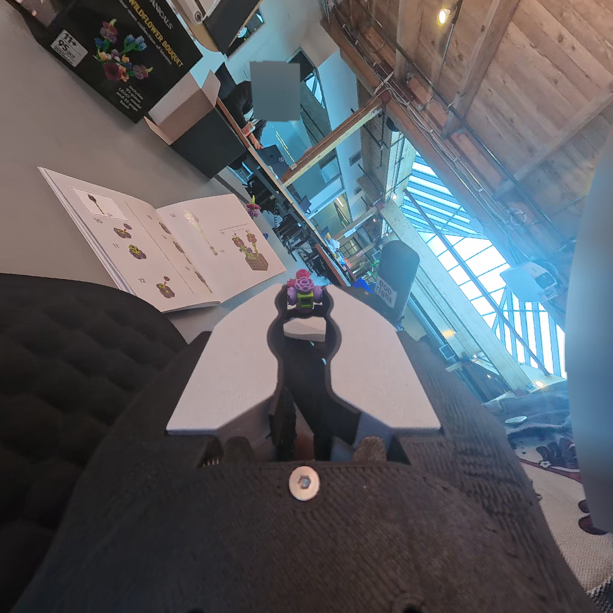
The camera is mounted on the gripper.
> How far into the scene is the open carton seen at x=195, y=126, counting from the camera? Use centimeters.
43.8 centimeters
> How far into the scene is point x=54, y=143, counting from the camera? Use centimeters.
19.5 centimeters
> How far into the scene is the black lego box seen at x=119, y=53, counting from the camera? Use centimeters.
30.2 centimeters
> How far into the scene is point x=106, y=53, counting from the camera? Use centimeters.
29.6 centimeters
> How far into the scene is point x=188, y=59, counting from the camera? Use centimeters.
33.8 centimeters
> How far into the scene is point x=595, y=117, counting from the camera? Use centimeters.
238.3 centimeters
